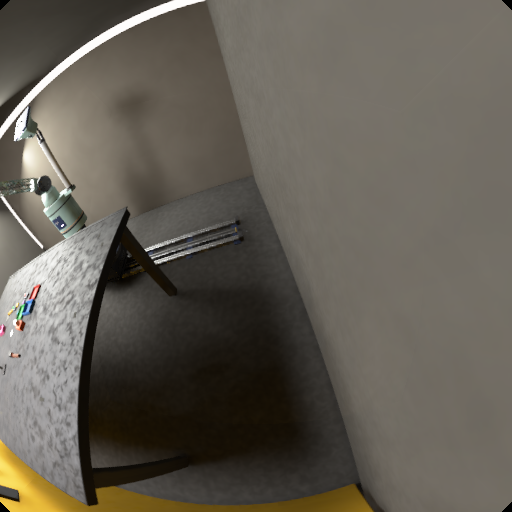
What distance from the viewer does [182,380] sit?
3.721 feet

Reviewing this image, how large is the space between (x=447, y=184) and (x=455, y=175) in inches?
0.55

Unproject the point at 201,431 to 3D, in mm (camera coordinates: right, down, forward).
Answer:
(-311, 1003, 906)

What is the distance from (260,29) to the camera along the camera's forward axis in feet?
1.17

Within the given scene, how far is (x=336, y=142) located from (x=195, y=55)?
215.5cm

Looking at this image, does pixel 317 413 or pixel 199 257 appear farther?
pixel 199 257

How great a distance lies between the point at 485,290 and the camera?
10.5cm

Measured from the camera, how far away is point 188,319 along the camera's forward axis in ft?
4.67

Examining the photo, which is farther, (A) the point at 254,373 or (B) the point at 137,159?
(B) the point at 137,159

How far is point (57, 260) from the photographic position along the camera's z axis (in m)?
0.95

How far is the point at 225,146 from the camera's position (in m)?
2.19

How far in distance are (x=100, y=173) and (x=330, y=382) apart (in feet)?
9.95

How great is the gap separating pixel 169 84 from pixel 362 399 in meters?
2.66

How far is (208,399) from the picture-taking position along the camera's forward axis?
3.399 ft

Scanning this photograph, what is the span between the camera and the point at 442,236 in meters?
0.15

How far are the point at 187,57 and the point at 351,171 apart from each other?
7.296 feet

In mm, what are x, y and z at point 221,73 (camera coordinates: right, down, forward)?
(-343, -1812, 1562)

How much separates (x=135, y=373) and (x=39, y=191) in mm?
1599

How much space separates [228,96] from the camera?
1.76 meters

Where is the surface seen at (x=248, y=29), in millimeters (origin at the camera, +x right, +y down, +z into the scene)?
(-26, -772, 434)

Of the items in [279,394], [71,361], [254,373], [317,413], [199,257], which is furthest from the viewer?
[199,257]

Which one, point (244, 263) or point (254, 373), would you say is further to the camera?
point (244, 263)

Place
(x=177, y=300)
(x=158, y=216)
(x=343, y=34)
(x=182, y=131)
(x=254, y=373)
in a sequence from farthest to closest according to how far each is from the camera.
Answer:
(x=158, y=216) > (x=182, y=131) > (x=177, y=300) > (x=254, y=373) > (x=343, y=34)
